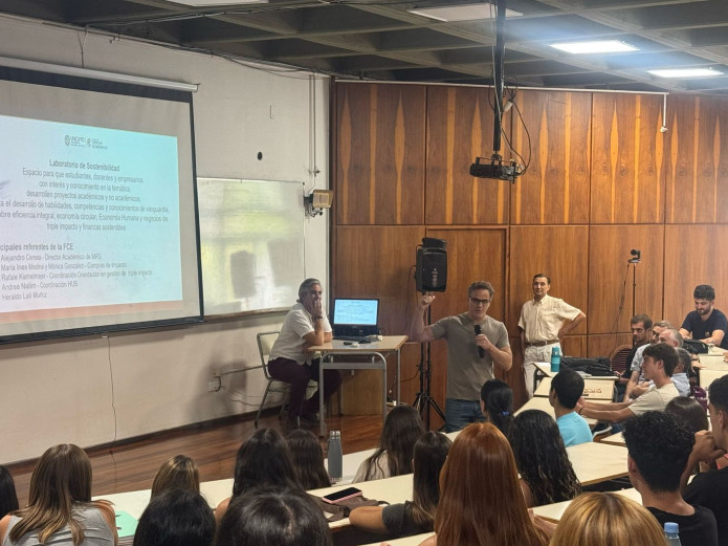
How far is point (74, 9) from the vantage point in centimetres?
675

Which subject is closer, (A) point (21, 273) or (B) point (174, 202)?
(A) point (21, 273)

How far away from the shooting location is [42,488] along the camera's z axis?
302cm

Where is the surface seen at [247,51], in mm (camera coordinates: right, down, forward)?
(-1077, -2047, 8365)

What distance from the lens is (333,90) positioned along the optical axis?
9.21 m

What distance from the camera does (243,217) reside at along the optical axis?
27.7ft

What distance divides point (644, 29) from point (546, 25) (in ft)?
2.52

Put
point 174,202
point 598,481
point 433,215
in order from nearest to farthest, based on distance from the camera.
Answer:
point 598,481 → point 174,202 → point 433,215

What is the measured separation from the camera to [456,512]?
7.55ft

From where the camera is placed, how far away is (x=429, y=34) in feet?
26.1

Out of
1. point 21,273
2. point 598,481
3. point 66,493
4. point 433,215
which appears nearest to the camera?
point 66,493

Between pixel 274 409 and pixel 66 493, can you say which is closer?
pixel 66 493

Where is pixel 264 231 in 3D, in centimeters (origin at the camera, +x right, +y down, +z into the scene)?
(-96, -40, 866)

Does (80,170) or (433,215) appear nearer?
(80,170)

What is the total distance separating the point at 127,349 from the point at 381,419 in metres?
2.53

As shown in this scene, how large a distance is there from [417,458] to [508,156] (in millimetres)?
6940

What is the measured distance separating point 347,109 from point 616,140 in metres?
3.11

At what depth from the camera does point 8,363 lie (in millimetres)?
6457

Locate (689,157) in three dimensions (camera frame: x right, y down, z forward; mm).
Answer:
(3733, -1320, 10434)

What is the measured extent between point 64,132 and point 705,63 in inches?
234

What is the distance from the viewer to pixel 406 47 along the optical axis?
26.3 ft

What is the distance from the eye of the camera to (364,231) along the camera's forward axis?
930 cm

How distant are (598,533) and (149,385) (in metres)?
6.37
